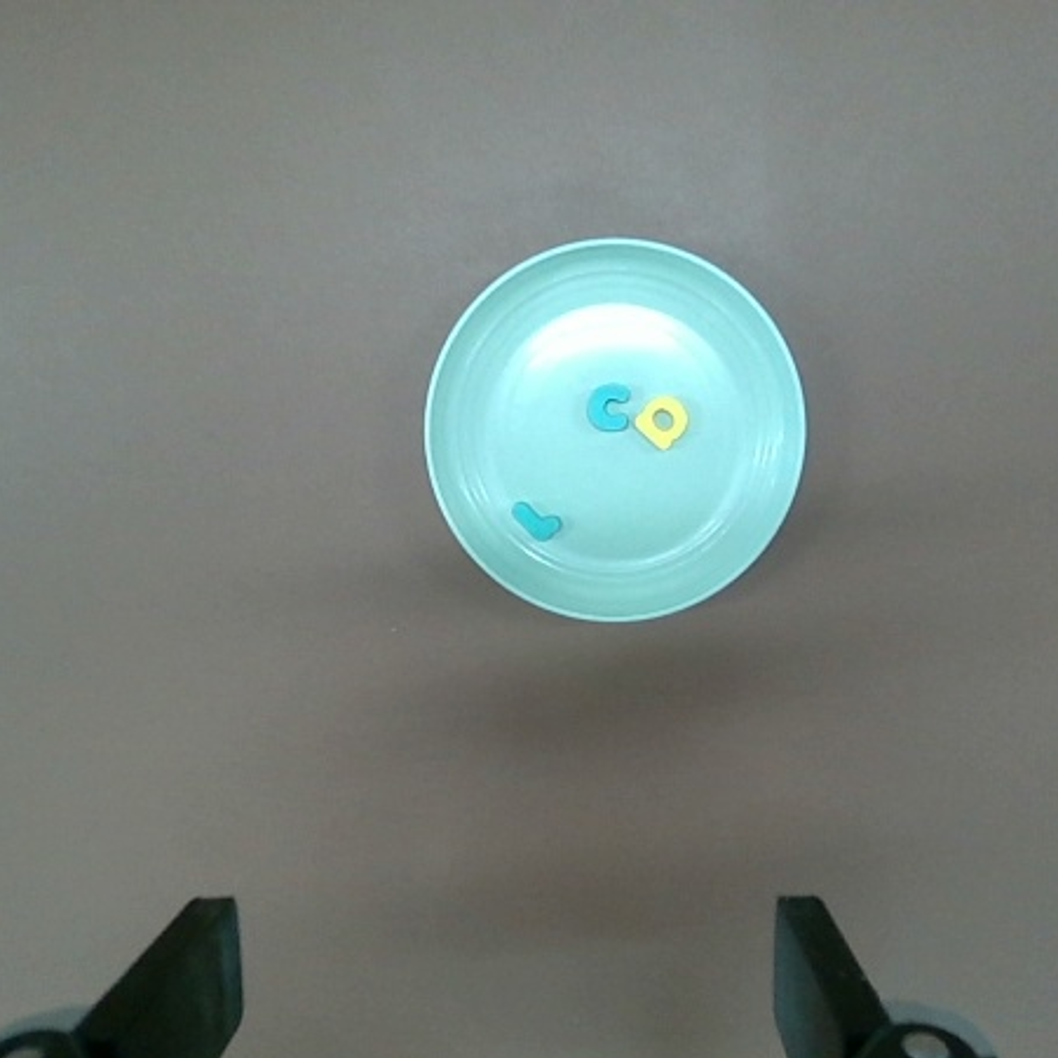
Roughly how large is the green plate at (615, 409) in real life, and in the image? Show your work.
Physical span ≈ 19.6 cm
Opposite edges: (615, 240), (615, 620)
Apparent span = 620 - 240 = 380 px
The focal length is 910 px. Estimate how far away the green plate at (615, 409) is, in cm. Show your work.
Distance = focal length × physical span / apparent span = 910 × 19.6 / 380 = 46.9 cm
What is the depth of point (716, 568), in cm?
48.8
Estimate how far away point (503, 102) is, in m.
0.458
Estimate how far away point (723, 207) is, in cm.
46.5
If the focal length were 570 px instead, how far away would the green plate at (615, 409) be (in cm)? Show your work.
Distance = focal length × physical span / apparent span = 570 × 19.6 / 380 = 29.4 cm
